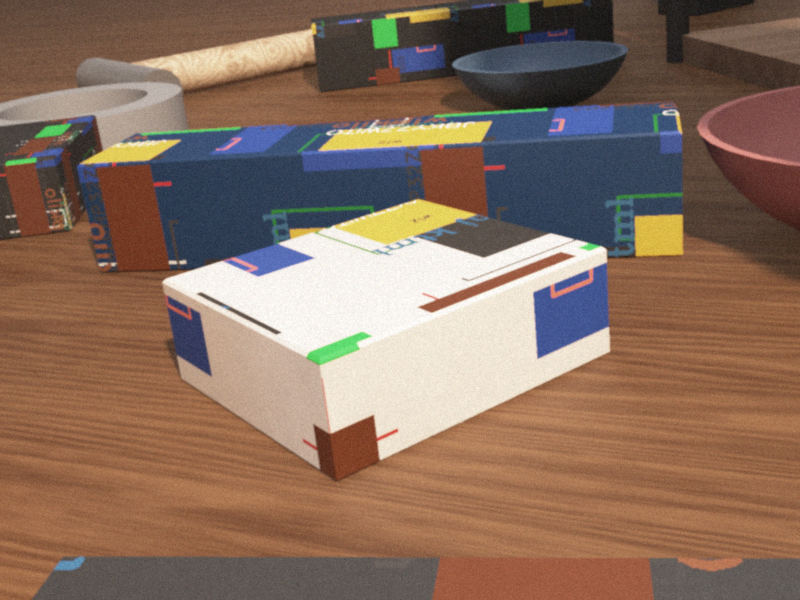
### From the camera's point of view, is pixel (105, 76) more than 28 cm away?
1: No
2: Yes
2

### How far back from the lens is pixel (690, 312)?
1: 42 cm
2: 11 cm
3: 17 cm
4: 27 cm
4

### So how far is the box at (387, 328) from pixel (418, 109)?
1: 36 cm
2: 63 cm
1

